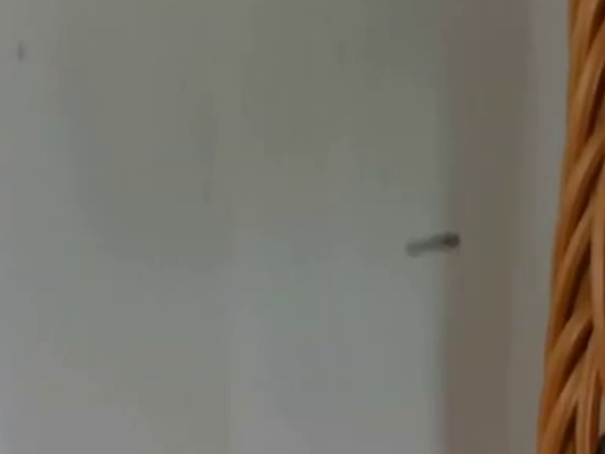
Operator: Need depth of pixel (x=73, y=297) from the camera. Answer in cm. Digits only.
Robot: 19.1
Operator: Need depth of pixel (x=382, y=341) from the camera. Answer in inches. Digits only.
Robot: 8.7
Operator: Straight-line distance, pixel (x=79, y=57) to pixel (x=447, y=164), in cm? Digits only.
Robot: 8.6
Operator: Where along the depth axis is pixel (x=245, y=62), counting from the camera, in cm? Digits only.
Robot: 19.6
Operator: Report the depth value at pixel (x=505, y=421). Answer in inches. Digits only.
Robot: 9.4
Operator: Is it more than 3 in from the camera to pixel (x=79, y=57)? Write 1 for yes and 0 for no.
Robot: 1
